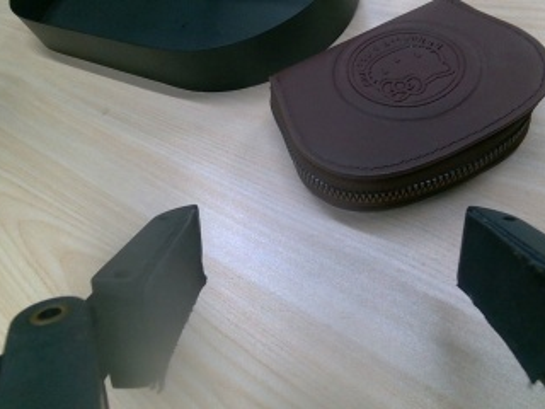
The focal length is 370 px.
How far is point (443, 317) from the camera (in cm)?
12.8
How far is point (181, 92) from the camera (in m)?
0.224
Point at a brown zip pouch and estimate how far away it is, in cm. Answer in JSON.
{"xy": [404, 106], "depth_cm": 14.4}
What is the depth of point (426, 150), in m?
0.132
